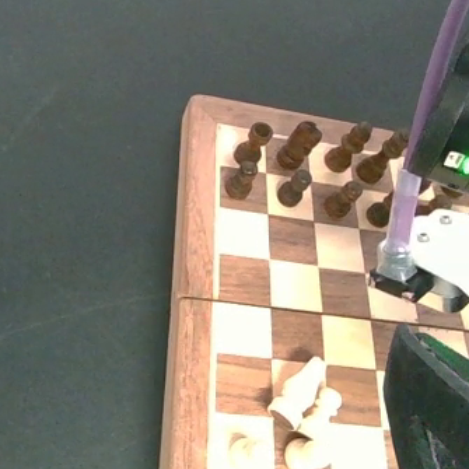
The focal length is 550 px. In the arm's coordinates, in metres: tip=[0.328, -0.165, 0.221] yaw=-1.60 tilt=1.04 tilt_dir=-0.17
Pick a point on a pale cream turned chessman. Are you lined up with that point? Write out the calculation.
Pale cream turned chessman: pixel (286, 409)
Where the gripper would land if lowered vertically: (87, 468)
Error right in the image ~ 0.091 m
Error up in the image ~ 0.025 m
Image right, in the arm's axes = (cos(yaw), sin(yaw)) = (cos(-1.60), sin(-1.60)) = (-0.029, -1.000)
Image up, in the arm's axes = (-sin(yaw), cos(yaw)) = (1.000, -0.029)
Move = error right * image right + error up * image up = 0.091 * (-0.029, -1.000) + 0.025 * (1.000, -0.029) = (0.022, -0.092) m
Goal = tip + move = (0.328, -0.165) + (0.022, -0.092) = (0.350, -0.257) m
Distance to move = sqrt(0.022**2 + (-0.092)**2) = 0.095 m
Lined up (within 0.02 m)? 0.095 >= 0.02, so no
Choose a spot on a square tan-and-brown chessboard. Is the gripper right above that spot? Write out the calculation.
Square tan-and-brown chessboard: pixel (273, 294)
Where the gripper would land if lowered vertically: (87, 468)
Error right in the image ~ 0.094 m
Error up in the image ~ 0.088 m
Image right, in the arm's axes = (cos(yaw), sin(yaw)) = (cos(-1.60), sin(-1.60)) = (-0.029, -1.000)
Image up, in the arm's axes = (-sin(yaw), cos(yaw)) = (1.000, -0.029)
Move = error right * image right + error up * image up = 0.094 * (-0.029, -1.000) + 0.088 * (1.000, -0.029) = (0.085, -0.097) m
Goal = tip + move = (0.328, -0.165) + (0.085, -0.097) = (0.413, -0.262) m
Distance to move = sqrt(0.085**2 + (-0.097)**2) = 0.129 m
Lined up (within 0.02 m)? 0.129 >= 0.02, so no
